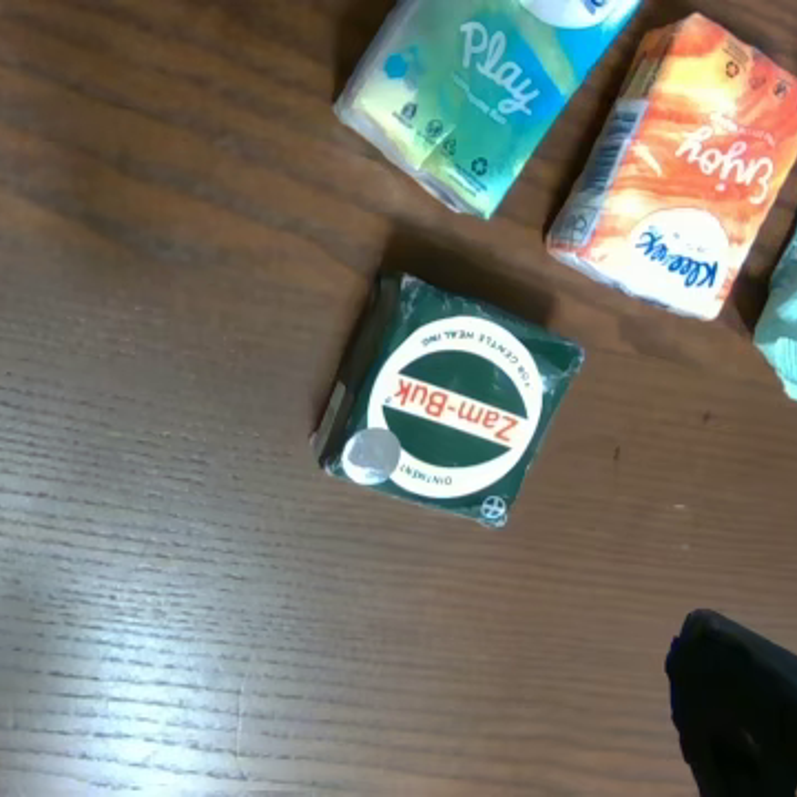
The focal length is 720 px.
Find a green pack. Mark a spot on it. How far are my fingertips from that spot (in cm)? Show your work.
Where the fingertips would meet: pixel (309, 654), depth ~ 9.5 cm
Green pack: pixel (457, 375), depth ~ 20.6 cm
Ahead = object depth - fingertip depth = 20.6 - 9.5 = 11.1 cm
Right of the fingertips ~ 4.1 cm
Down from the fingertips ~ -4.1 cm
Distance = sqrt(ahead**2 + right**2 + down**2) = sqrt(11.1**2 + 4.1**2 + (-4.1)**2) = 12.5 cm
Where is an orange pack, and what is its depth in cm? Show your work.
Position in the image: (713, 120)
Edge pixels: (625, 292), (748, 46)
Span in pixels = sqrt((748 - 625)**2 + (292 - 46)**2) = 275 px
Real span ~ 7.4 cm
Distance = focal length * real span / span in pixels = 720 * 7.4 / 275 = 19.4 cm
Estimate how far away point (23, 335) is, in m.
0.203
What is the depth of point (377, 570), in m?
0.247
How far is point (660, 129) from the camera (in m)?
0.201
